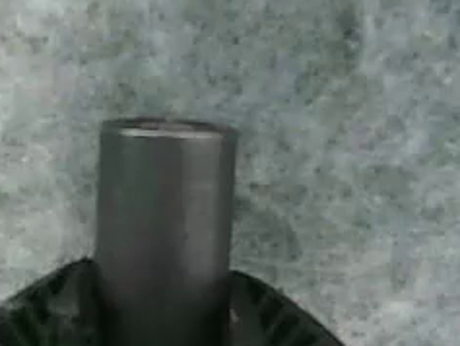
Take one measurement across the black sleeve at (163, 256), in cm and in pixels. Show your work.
Real span ≈ 1.8 cm
Endpoints: (94, 252), (228, 261)
Span in pixels = sqrt((228 - 94)^2 + (261 - 252)^2) = 134 px
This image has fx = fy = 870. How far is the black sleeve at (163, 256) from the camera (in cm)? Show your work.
Depth = focal length * real span / span in pixels = 870 * 1.8 / 134 = 11.7 cm
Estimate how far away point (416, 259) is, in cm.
13.3
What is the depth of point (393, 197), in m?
0.131
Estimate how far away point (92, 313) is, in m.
0.118
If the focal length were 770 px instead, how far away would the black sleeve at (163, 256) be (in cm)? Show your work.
Depth = focal length * real span / span in pixels = 770 * 1.8 / 134 = 10.3 cm
